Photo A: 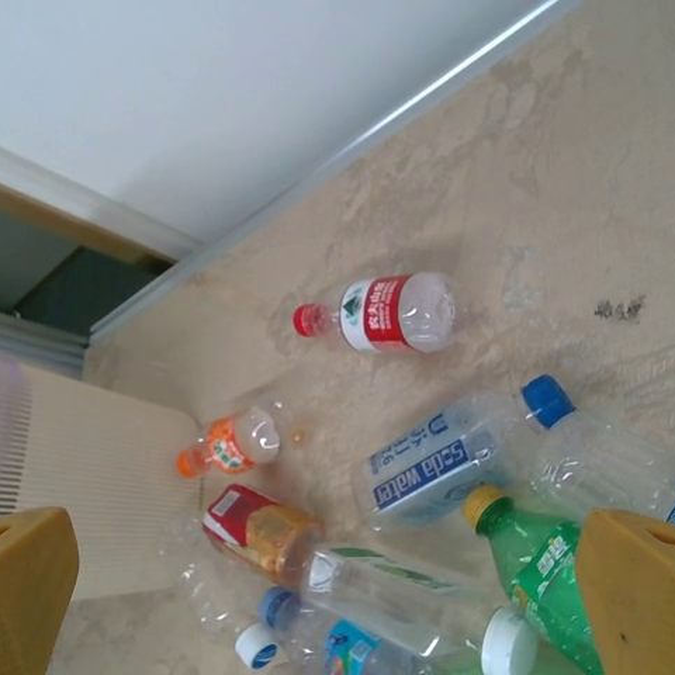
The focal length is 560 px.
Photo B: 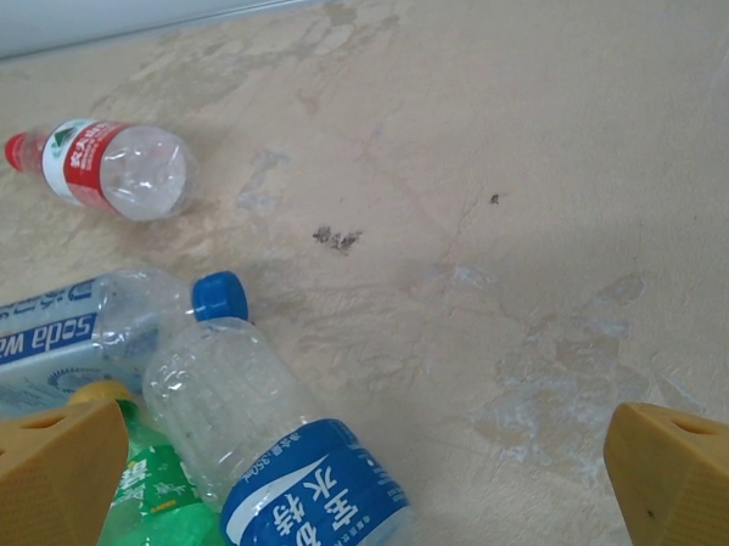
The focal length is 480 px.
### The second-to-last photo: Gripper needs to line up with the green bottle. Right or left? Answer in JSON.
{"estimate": "right"}

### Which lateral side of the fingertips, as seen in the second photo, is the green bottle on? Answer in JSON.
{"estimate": "left"}

